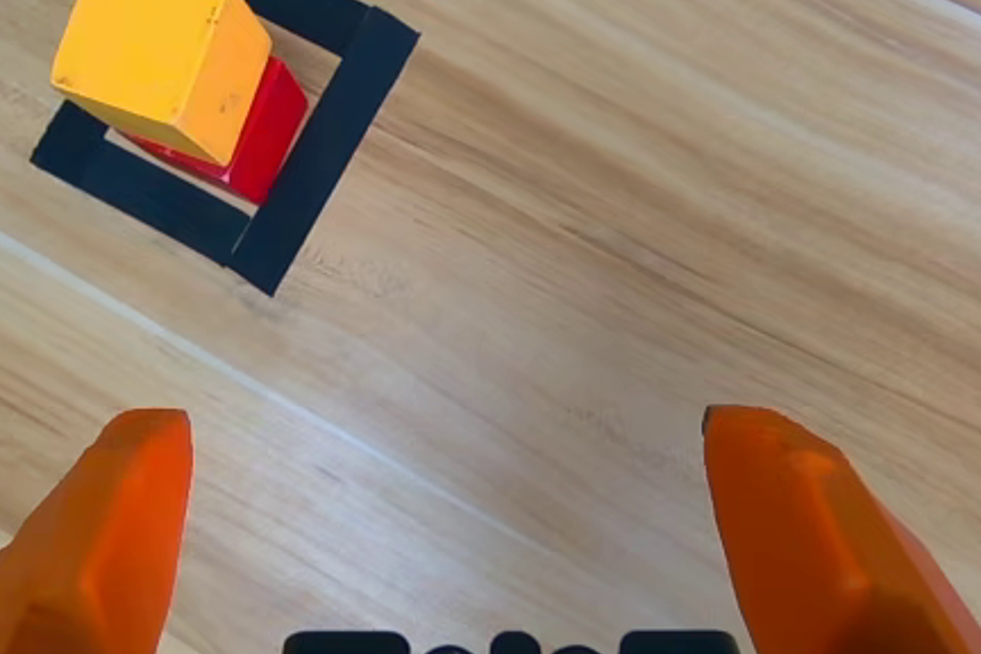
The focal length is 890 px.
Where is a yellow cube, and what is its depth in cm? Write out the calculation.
Pixel: (164, 53)
Endpoints: (72, 18), (258, 85)
Apparent span = sqrt((258 - 72)**2 + (85 - 18)**2) = 198 px
True span ~ 5.1 cm
Depth = focal length * true span / apparent span = 890 * 5.1 / 198 = 22.9 cm
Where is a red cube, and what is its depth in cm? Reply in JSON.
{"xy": [280, 107], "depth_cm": 28.0}
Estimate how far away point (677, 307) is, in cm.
29.1
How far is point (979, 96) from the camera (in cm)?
28.1
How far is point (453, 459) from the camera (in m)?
0.298
